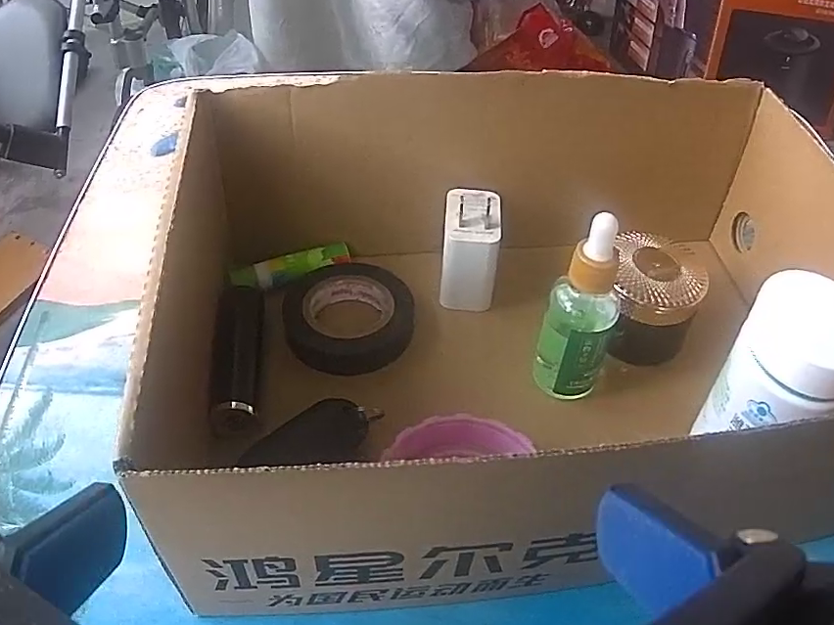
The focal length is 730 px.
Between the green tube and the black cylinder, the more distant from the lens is the green tube.
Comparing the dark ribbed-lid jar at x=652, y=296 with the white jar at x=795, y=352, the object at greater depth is the dark ribbed-lid jar.
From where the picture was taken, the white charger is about 0.363 m away.
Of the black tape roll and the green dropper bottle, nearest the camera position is the green dropper bottle.
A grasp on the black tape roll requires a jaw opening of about 0.067 m.
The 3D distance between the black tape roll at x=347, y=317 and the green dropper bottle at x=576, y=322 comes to 0.120 m.
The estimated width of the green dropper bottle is 0.034 m.
